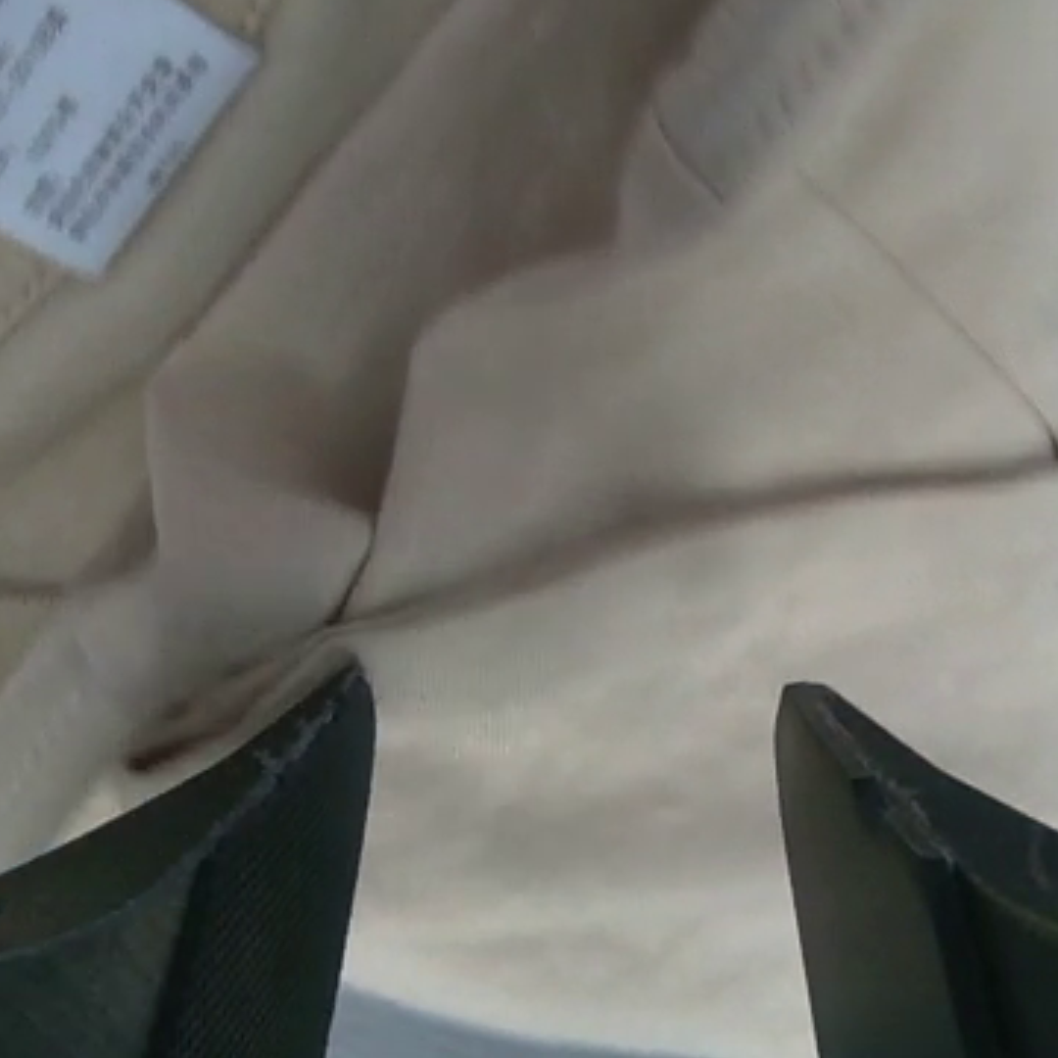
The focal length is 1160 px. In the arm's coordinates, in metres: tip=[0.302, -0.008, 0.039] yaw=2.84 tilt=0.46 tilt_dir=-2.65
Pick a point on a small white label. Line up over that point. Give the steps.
Small white label: pixel (7, 60)
Spot straight below the gripper: (548, 643)
Gap right in the image ≈ -0.052 m
Gap up in the image ≈ 0.076 m
Image right, in the arm's axes = (cos(yaw), sin(yaw)) = (cos(2.84), sin(2.84)) = (-0.955, 0.297)
Image up, in the arm's axes = (-sin(yaw), cos(yaw)) = (-0.297, -0.955)
Move = gap right × image right + gap up × image up = -0.052 × (-0.955, 0.297) + 0.076 × (-0.297, -0.955) = (0.027, -0.088) m
Target = tip + move = (0.302, -0.008) + (0.027, -0.088) = (0.329, -0.096) m
Length of the move = √(0.027² + (-0.088)²) = 0.092 m
Lined up to begin with (within 0.02 m)? 0.092 ≥ 0.02, so no
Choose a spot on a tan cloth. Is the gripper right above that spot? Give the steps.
Tan cloth: pixel (1000, 365)
Spot straight below the gripper: (548, 643)
Gap right in the image ≈ 0.071 m
Gap up in the image ≈ 0.031 m
Image right, in the arm's axes = (cos(yaw), sin(yaw)) = (cos(2.84), sin(2.84)) = (-0.955, 0.297)
Image up, in the arm's axes = (-sin(yaw), cos(yaw)) = (-0.297, -0.955)
Move = gap right × image right + gap up × image up = 0.071 × (-0.955, 0.297) + 0.031 × (-0.297, -0.955) = (-0.077, -0.009) m
Target = tip + move = (0.302, -0.008) + (-0.077, -0.009) = (0.225, -0.017) m
Length of the move = √((-0.077)² + (-0.009)²) = 0.078 m
Lined up (within 0.02 m)? 0.078 ≥ 0.02, so no
